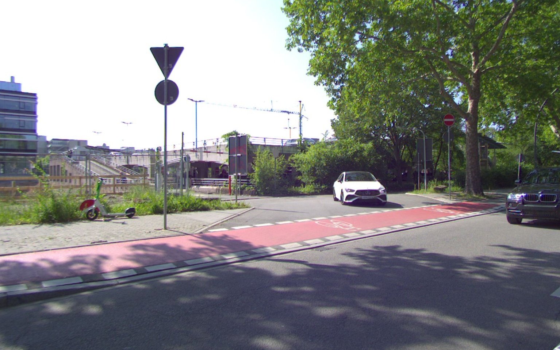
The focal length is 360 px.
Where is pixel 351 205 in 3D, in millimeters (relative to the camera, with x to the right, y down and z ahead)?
(2927, 1189, 14941)

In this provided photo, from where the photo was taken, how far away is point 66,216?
9.89 m

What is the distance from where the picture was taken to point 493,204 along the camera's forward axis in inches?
641

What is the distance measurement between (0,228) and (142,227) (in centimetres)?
322

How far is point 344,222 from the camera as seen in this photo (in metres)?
10.5

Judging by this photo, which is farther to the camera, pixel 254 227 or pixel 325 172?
pixel 325 172

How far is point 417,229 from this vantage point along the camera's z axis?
10091 millimetres

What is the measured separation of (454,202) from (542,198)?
22.2 ft

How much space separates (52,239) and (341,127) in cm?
2946

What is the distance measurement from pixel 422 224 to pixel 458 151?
35402 mm

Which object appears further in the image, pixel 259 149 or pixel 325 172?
pixel 259 149

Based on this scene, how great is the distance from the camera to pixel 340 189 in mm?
16348

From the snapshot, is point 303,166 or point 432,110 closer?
point 303,166

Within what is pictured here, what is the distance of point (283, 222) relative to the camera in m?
9.95

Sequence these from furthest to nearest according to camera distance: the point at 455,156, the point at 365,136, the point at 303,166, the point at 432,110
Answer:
the point at 455,156, the point at 365,136, the point at 432,110, the point at 303,166

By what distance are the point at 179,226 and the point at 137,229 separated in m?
0.97

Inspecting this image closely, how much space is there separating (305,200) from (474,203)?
7.61m

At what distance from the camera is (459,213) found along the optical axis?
13.6 m

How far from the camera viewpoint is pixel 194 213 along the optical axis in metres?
11.6

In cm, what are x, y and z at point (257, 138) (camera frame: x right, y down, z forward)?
(-185, -284, 2930)

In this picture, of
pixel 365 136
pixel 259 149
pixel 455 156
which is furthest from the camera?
pixel 455 156

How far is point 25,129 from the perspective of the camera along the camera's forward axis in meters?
74.2

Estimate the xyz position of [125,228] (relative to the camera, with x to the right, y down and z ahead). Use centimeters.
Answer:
(-371, 123, 867)
